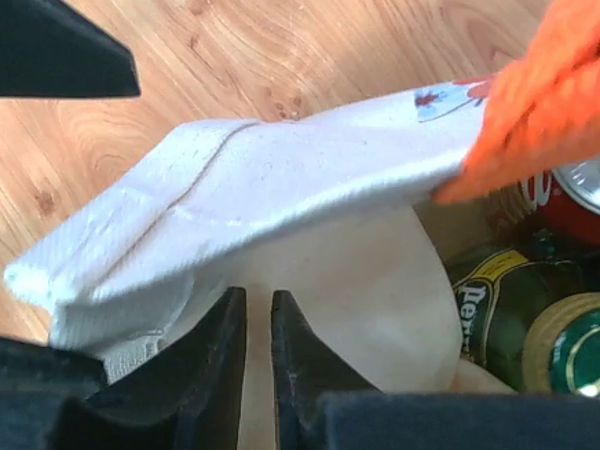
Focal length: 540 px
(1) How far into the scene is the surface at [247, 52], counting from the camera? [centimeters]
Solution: The depth is 32 centimeters.
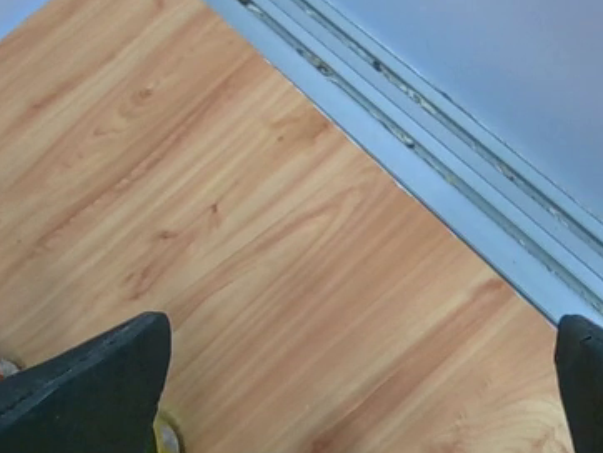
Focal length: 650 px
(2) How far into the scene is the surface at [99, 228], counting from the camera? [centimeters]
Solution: The depth is 48 centimeters.
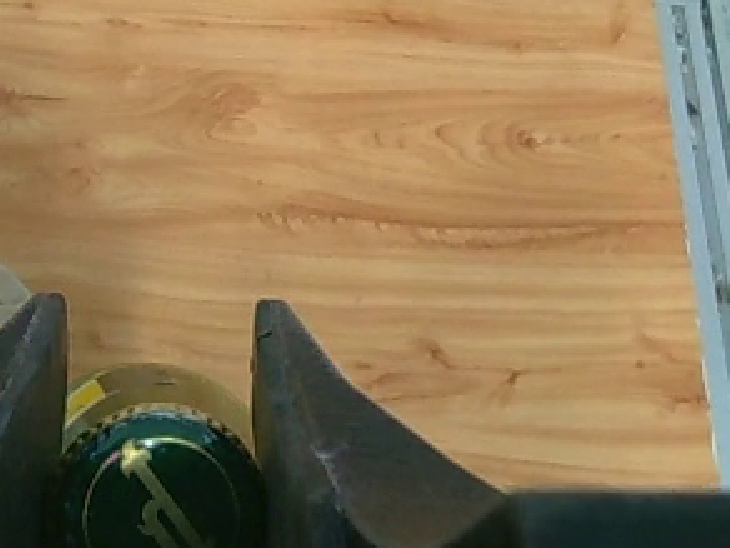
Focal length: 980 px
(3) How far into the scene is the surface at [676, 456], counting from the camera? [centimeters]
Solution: The depth is 50 centimeters.
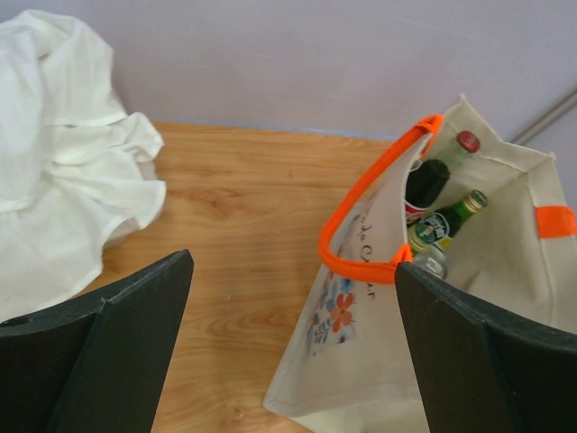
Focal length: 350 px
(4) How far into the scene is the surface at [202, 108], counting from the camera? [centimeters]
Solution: The depth is 56 centimeters.
